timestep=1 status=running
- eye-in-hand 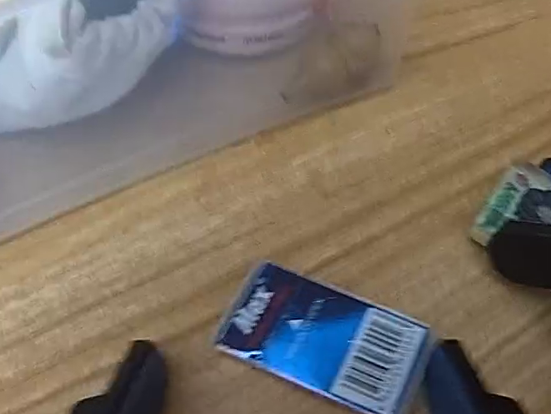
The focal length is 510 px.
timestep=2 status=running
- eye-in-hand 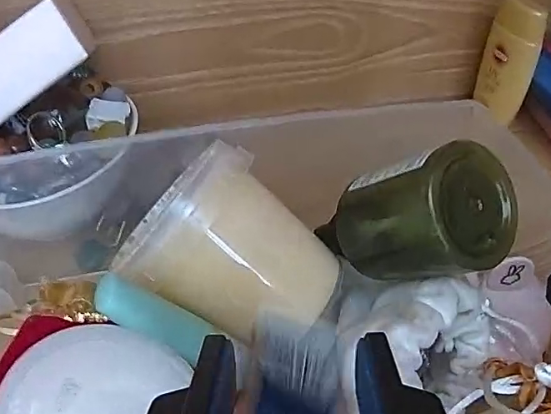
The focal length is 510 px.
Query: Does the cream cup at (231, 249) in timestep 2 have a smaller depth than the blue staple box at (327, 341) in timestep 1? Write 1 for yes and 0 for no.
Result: 0
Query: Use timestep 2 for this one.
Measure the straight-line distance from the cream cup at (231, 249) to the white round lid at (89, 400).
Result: 0.067 m
